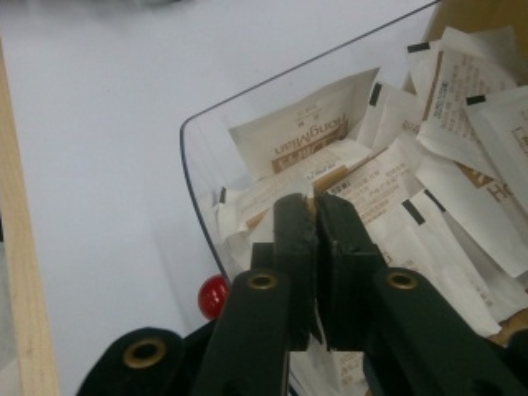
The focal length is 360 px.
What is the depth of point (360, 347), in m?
0.08
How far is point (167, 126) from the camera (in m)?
0.22
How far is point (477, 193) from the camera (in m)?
0.12
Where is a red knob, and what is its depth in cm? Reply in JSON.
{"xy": [212, 294], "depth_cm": 13.3}
